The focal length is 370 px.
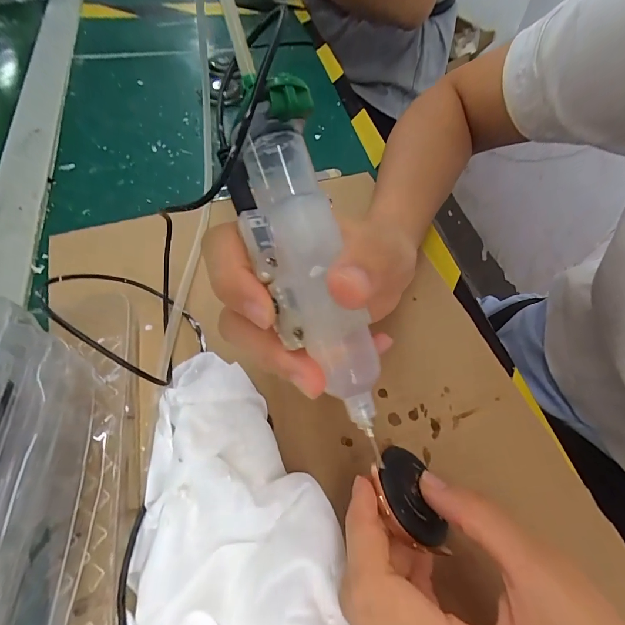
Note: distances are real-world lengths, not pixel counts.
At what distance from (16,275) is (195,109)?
231 millimetres

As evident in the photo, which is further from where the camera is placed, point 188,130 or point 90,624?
point 188,130

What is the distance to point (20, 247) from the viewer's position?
0.860ft

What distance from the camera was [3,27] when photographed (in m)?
0.493

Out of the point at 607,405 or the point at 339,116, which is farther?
the point at 339,116

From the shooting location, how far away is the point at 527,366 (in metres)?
0.366

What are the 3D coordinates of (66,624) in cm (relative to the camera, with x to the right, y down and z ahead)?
(-10.5, 13.3, 15.6)

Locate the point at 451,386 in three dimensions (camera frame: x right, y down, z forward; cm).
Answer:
(8.5, 4.5, 22.5)

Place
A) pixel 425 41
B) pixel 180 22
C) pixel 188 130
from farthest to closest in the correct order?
1. pixel 425 41
2. pixel 180 22
3. pixel 188 130

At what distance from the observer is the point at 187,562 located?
154mm

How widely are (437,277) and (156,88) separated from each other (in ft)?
1.151

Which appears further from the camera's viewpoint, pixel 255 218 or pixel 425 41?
pixel 425 41

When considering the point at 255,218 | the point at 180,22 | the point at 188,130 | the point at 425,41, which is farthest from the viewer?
the point at 425,41

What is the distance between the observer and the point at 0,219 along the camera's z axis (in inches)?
10.79

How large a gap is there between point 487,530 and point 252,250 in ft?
0.453

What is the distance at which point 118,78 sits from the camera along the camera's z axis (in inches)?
15.52

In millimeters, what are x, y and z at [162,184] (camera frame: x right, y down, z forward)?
(-128, -109, 311)

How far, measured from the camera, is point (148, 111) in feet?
1.195

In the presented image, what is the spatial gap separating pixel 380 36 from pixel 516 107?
471 mm

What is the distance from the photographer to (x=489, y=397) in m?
0.222

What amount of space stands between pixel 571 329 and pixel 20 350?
1.322 ft

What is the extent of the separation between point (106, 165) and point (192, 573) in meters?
0.319

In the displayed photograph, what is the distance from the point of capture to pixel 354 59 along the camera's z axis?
2.133 ft
